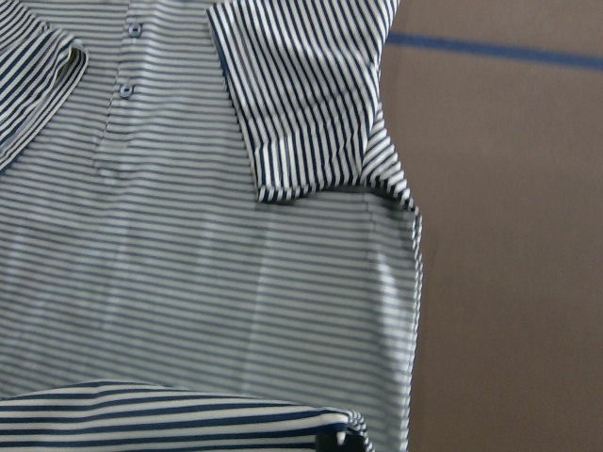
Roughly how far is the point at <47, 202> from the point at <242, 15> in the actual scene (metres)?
0.214 metres.
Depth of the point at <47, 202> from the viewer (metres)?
0.344 metres.
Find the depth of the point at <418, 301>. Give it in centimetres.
28.1 centimetres.
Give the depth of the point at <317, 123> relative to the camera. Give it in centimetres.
31.5 centimetres.
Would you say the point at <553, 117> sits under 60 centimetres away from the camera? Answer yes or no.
Yes.
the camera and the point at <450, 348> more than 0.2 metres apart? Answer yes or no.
Yes.
